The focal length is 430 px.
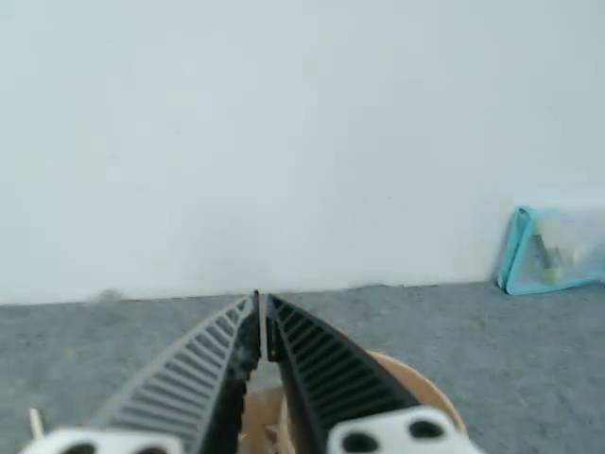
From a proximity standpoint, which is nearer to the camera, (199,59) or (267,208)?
(199,59)

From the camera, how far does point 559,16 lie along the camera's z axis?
1.383 ft

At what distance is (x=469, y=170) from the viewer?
496mm

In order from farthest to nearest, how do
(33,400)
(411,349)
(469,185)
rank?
1. (469,185)
2. (411,349)
3. (33,400)

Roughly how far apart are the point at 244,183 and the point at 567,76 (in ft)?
1.199

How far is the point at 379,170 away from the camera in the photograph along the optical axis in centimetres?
46.2

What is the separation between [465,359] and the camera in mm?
434

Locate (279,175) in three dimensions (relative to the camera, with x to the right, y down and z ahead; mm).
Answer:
(-24, -53, 430)

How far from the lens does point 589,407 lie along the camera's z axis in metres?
0.411

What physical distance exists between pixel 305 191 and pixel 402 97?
0.439ft

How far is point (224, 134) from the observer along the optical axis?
0.388m

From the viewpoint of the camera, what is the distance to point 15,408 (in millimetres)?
313

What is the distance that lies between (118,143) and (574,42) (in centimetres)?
45.9

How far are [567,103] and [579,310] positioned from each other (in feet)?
0.841

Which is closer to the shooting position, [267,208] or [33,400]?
[33,400]

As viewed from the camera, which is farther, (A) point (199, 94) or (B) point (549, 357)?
(B) point (549, 357)

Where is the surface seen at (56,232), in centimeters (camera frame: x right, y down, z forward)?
(-22.2, 0.4, 38.6)

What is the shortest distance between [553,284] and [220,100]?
20.08 inches

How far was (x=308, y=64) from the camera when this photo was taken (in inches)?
14.85

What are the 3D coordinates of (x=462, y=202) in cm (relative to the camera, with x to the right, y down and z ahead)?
(19.3, -3.0, 51.9)

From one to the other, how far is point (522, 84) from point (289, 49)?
0.847 ft

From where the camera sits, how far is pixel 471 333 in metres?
0.468

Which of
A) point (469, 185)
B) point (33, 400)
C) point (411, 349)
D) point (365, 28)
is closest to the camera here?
point (33, 400)
